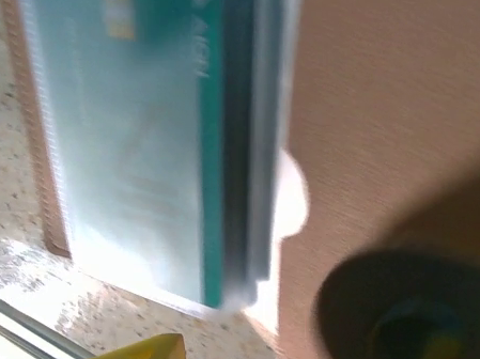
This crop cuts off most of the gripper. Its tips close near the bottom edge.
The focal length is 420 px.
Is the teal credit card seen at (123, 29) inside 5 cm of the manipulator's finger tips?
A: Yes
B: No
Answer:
B: No
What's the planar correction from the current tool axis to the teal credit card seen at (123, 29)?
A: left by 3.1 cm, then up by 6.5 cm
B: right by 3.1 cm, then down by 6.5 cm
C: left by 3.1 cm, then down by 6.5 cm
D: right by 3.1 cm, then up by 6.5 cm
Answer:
A: left by 3.1 cm, then up by 6.5 cm
